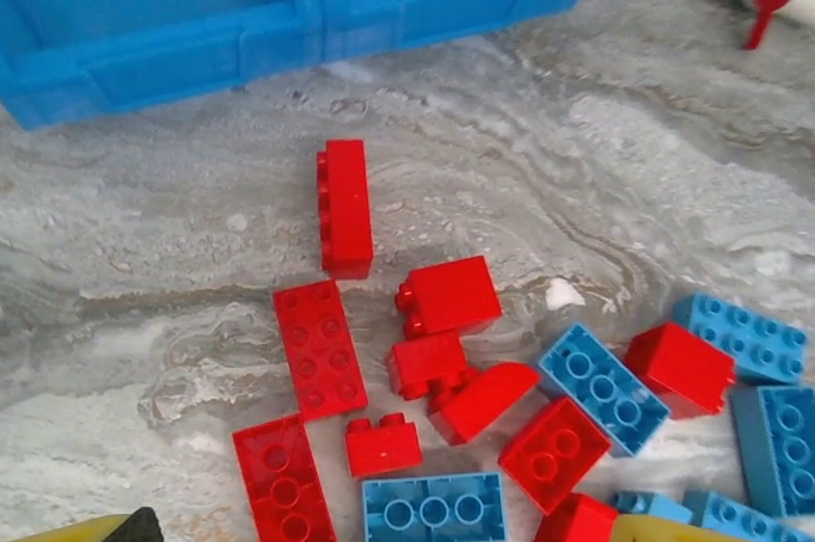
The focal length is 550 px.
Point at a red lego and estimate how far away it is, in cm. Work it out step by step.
Location: (288, 506)
Edge pixels: (251, 504), (320, 485)
Span in pixels = sqrt((320 - 251)^2 + (504 - 485)^2) = 72 px
Actual span: about 3.1 cm
Depth = focal length * actual span / span in pixels = 550 * 3.1 / 72 = 23.7 cm
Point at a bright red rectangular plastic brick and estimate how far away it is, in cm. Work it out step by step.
Location: (559, 445)
Edge pixels: (521, 485), (589, 420)
Span in pixels = sqrt((589 - 521)^2 + (485 - 420)^2) = 94 px
Actual span: about 4.6 cm
Depth = focal length * actual span / span in pixels = 550 * 4.6 / 94 = 26.9 cm
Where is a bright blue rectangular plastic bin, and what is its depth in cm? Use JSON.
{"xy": [58, 59], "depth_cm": 24.1}
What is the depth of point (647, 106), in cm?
33.7
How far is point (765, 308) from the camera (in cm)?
31.2
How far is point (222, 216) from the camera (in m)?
0.292
